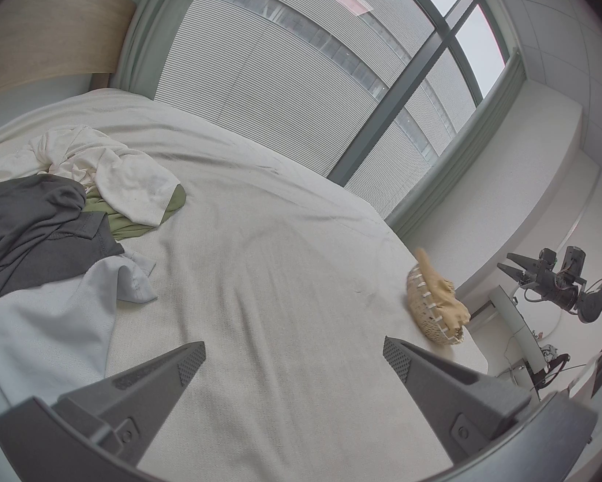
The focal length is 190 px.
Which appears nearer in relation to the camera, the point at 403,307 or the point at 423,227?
the point at 403,307

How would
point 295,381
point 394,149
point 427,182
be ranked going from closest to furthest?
point 295,381 → point 394,149 → point 427,182

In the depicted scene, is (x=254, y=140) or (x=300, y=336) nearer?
(x=300, y=336)

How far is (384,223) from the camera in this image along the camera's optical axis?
4.270 ft

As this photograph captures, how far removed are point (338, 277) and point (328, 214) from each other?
321mm

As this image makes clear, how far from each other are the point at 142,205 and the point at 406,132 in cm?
168.2

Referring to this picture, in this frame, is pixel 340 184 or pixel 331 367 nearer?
pixel 331 367

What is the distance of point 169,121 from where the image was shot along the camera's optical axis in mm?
527

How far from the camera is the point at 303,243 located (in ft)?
1.39

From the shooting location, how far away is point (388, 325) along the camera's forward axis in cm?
37.2

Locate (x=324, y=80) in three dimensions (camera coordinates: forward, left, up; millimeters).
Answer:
(981, -158, 1014)

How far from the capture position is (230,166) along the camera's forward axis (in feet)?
1.68

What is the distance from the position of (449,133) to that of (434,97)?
1.322 ft

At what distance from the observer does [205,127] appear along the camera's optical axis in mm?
708

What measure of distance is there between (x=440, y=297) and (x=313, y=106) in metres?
1.24

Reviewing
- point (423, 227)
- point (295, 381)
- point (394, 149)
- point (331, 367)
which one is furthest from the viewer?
point (423, 227)

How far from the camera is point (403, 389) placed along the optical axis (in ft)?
0.84

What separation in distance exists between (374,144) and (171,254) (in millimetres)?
1436

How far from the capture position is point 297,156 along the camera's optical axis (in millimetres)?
1275

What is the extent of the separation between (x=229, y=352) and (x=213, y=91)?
124.6cm

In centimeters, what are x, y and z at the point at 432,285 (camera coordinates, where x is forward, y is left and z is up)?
(42.6, -34.1, -11.1)

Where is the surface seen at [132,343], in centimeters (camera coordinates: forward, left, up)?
(12.3, 15.8, -9.5)

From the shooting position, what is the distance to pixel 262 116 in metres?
1.02
